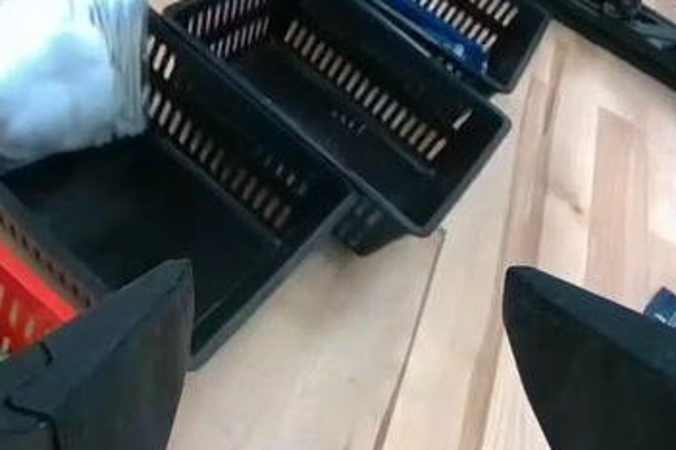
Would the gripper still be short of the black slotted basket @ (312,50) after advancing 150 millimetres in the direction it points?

yes

